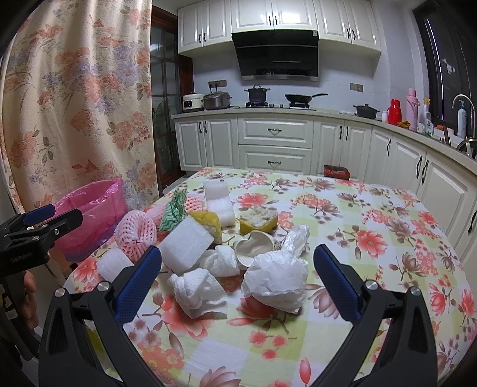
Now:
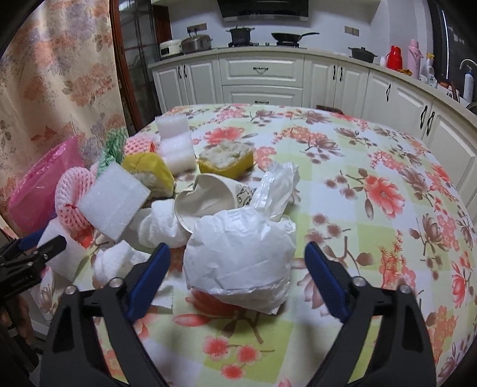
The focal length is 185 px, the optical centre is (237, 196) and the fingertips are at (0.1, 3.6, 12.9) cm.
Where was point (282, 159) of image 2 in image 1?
[298, 222]
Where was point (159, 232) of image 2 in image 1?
[224, 264]
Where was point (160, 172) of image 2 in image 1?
[217, 227]
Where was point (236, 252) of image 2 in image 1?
[279, 272]
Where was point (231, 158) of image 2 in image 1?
[264, 220]
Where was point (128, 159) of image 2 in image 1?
[194, 214]
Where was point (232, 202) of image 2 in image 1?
[272, 248]
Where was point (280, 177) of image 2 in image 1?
[299, 234]
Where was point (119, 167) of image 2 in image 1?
[193, 220]
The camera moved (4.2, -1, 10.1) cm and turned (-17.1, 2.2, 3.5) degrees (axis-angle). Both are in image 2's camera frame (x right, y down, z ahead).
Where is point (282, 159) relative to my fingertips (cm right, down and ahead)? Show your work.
Match in image 1: (298, 222)
Lens distortion: small
With the camera's turn undone = (298, 222) rotated by (17.1, -2.2, -3.5) degrees = (290, 163)
Shift in x = 290 − 282 = 8 px, too small to triangulate
Depth by eye ≈ 26.1 cm
Right of the camera ≈ 6.6 cm
Down from the camera ≈ -5.3 cm
From the fingertips = (right, down, depth) − fingertips = (6.6, -5.3, 26.1) − (0.1, 3.6, 12.9) = (6.5, -8.9, 13.2) cm
Between the fingers? no
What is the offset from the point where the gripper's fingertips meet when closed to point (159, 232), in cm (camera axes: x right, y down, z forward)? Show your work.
Match in image 1: (224, 264)
Lens distortion: too large to triangulate
Depth by eye ≈ 13.9 cm
Right of the camera ≈ -6.4 cm
Down from the camera ≈ 3.0 cm
From the fingertips = (right, down, depth) − fingertips = (-6.4, 3.0, 13.9) − (0.1, 3.6, 12.9) = (-6.5, -0.6, 1.0) cm
Between the fingers? no
